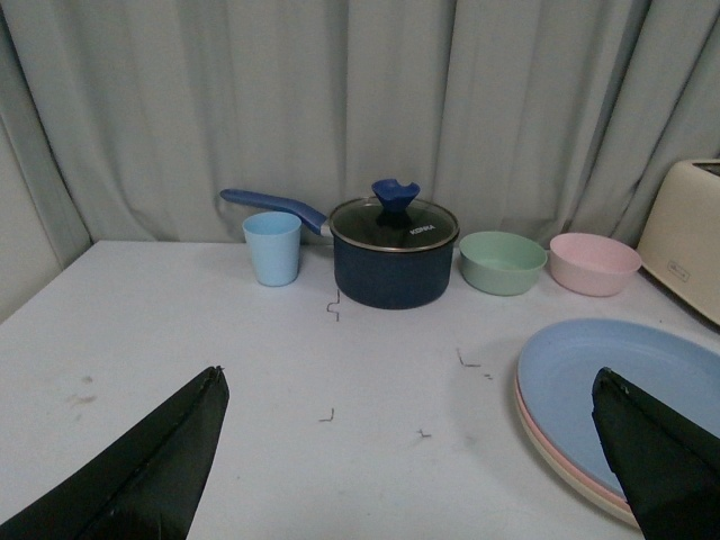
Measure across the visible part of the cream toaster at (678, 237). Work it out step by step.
Real size ≈ 17.9 cm
Endpoints: (678, 163), (678, 295)
Size in the image = 295 - 163 = 132 px
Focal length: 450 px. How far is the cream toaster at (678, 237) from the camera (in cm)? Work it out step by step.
Distance from the camera = focal length · real size / size in the image = 450 · 17.9 / 132 = 61.0 cm
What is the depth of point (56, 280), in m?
0.63
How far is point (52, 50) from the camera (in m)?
0.53
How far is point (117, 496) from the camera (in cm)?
6.4
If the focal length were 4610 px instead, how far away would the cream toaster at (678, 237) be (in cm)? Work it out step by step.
Distance from the camera = focal length · real size / size in the image = 4610 · 17.9 / 132 = 625.1 cm
